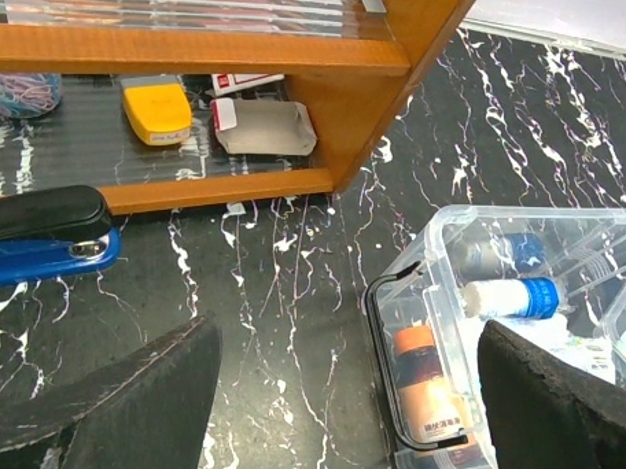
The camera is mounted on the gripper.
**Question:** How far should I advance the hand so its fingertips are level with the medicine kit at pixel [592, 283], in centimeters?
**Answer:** Around 20 centimeters

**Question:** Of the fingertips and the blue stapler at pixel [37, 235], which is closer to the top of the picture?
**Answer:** The blue stapler at pixel [37, 235]

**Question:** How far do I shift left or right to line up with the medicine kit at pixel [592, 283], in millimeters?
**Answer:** Right by 204 millimeters

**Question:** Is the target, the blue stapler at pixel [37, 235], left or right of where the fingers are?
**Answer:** Left

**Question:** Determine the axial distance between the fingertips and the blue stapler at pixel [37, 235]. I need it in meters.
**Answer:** Around 0.13 meters

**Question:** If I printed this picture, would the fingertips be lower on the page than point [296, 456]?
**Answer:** No

